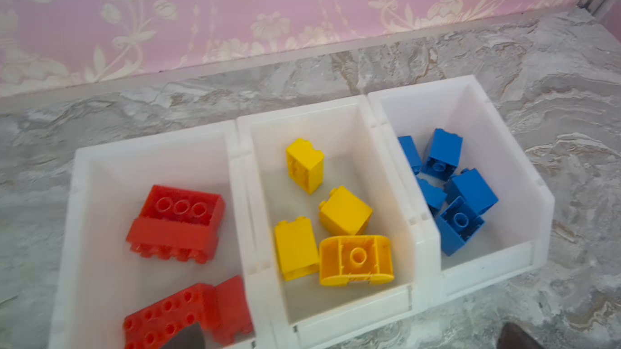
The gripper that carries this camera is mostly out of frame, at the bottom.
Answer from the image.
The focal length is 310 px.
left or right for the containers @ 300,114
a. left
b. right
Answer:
a.
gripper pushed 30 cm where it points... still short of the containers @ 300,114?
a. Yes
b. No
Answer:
b.
